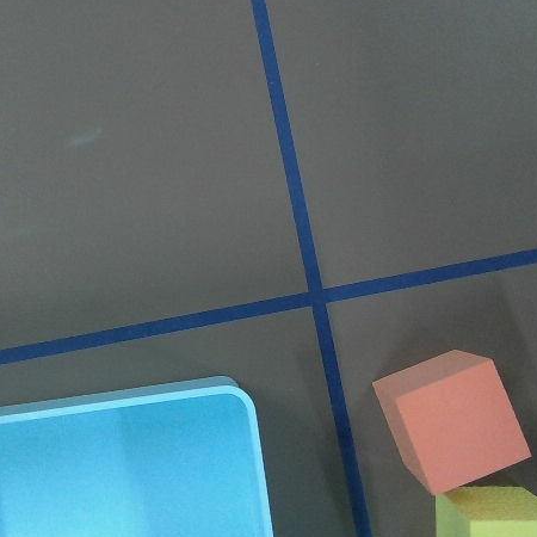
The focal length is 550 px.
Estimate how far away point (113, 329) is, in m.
0.394
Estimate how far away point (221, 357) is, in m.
0.391
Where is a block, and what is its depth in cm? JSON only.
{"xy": [446, 406], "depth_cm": 32.9}
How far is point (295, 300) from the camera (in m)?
0.392
